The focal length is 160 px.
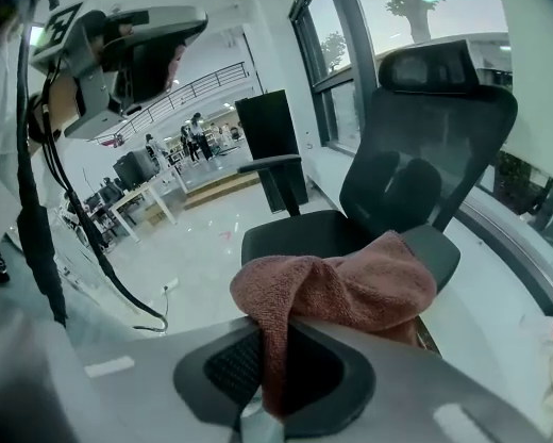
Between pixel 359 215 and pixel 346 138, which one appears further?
pixel 346 138

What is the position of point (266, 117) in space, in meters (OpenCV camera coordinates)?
(-0.084, -0.832, 1.179)

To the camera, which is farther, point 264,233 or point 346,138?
point 346,138

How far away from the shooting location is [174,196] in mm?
3095

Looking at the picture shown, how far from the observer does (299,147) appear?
6.003ft

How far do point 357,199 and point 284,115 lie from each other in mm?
1007

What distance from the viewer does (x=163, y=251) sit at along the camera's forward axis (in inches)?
69.39

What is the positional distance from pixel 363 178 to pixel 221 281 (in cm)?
115.5

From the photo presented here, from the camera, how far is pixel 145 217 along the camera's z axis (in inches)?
104.87

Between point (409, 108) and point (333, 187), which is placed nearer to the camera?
point (409, 108)

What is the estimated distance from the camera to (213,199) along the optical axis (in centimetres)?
262.2

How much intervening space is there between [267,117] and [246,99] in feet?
0.713

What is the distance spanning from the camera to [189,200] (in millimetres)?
2722

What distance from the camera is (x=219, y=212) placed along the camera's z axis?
7.050ft

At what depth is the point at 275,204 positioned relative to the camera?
65.21 inches

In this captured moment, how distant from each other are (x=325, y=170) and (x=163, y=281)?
1.839m

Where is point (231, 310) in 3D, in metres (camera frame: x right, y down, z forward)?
(-0.302, 0.579, 0.940)
